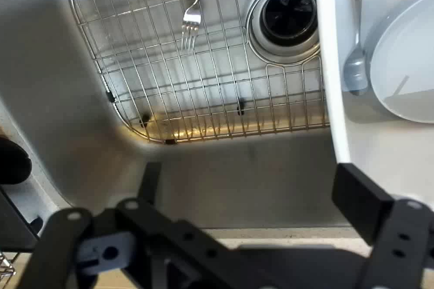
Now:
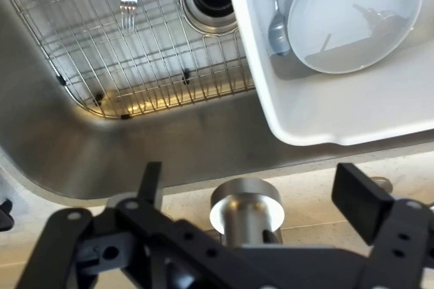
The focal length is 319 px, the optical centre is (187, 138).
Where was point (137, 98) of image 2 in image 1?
[185, 123]
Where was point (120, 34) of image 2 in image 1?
[177, 55]
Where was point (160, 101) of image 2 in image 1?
[209, 130]
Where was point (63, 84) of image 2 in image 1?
[111, 100]
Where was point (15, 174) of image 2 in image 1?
[50, 191]
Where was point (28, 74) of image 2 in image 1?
[79, 87]
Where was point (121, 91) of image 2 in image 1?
[170, 114]
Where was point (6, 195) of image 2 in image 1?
[38, 213]
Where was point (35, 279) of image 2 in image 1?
on the gripper
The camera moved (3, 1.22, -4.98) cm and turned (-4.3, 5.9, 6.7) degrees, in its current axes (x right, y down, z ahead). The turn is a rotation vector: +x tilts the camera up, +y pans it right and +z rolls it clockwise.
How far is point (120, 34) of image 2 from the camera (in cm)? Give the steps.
Match in image 1: (177, 55)
Lens distortion: small
Corrected for the turn = (177, 55) rotated by (4.3, -5.9, -6.7) degrees = (132, 32)
Disparity in x = 132 - 120 = 12 px
Pixels from centre = 132 - 187 = -55 px
Depth = (focal length * move right - pixels from centre * move ahead) / disparity = (319 * 3 - (-55) * (-4.98)) / 12 = (957 - 273.9) / 12 = 683.1 / 12 = 56.9 cm
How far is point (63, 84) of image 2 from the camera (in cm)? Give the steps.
Match in image 1: (111, 100)
Lens distortion: small
Corrected for the turn = (111, 100) rotated by (4.3, -5.9, -6.7) degrees = (69, 85)
Disparity in x = 69 - 63 = 6 px, too small to triangulate
Estimated depth ~ 63.0 cm
